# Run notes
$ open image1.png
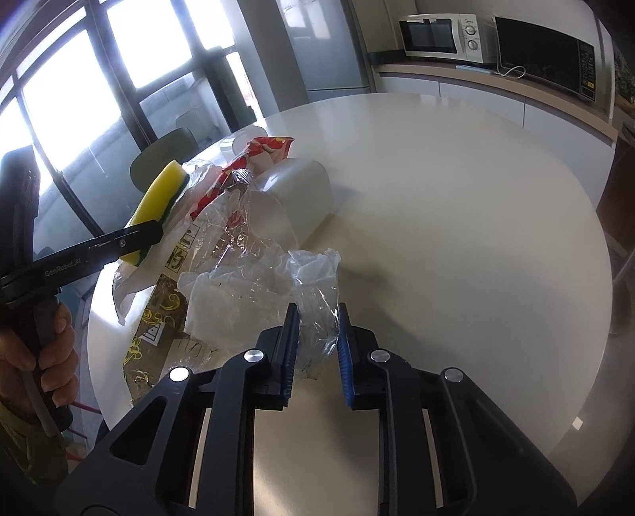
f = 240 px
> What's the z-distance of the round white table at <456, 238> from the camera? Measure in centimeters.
17.7 cm or so.
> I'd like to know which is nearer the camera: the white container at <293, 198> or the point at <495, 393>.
The point at <495, 393>, it seems.
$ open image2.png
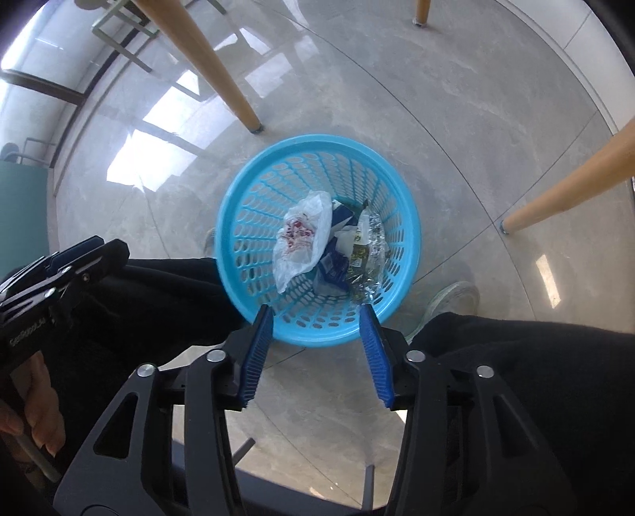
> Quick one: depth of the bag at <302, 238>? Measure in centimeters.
That's 43.2 cm.
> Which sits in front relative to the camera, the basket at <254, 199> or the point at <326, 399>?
The basket at <254, 199> is closest.
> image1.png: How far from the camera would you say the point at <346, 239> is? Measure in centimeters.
It's 20.7 cm away.
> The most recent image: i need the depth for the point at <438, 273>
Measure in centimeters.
It's about 52.9 cm away.
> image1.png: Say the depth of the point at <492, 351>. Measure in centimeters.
Estimated at 11.2 cm.
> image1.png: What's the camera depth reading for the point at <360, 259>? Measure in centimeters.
Maybe 18.8 cm.
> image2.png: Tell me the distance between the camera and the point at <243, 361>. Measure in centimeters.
7.8 cm or so.
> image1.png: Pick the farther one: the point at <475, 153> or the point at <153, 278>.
My answer is the point at <475, 153>.
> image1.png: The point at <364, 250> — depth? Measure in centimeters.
The point at <364, 250> sits about 19.3 cm away.
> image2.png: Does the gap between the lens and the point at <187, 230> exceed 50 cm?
yep
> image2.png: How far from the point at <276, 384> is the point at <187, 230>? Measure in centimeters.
~52.9 cm
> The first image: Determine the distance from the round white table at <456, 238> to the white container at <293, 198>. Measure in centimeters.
Looks like 13.4 cm.
